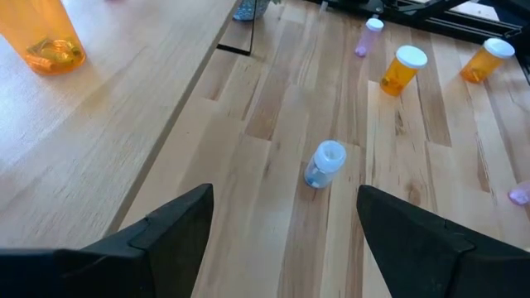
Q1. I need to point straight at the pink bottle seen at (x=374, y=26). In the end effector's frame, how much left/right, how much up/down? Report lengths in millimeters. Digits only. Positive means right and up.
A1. (169, 101)

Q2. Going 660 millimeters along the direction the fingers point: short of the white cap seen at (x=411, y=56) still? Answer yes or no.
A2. no

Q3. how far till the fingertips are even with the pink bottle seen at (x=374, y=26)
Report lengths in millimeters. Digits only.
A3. 396

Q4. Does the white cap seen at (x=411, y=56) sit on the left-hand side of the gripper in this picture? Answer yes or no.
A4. no

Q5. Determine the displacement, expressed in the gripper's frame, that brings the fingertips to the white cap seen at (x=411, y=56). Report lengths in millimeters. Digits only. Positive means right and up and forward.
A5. (208, 53, 334)

